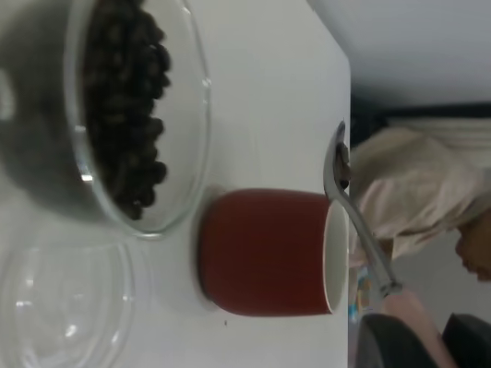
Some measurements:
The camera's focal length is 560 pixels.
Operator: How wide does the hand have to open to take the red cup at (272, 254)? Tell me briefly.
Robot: About 10.9 cm across.
